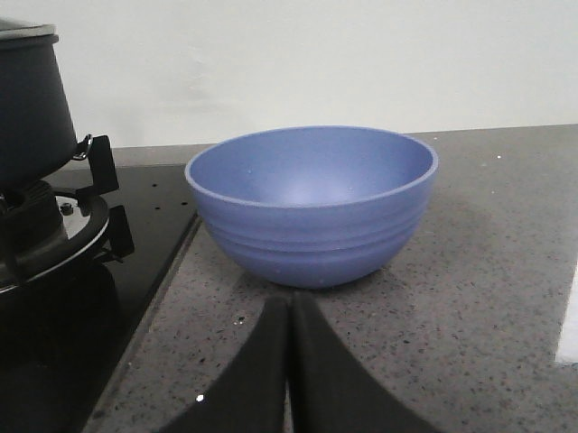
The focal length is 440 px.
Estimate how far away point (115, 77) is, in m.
0.547
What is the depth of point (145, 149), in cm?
56.6
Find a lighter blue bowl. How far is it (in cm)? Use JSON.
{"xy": [312, 207], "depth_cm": 20.1}
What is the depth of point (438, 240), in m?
0.311
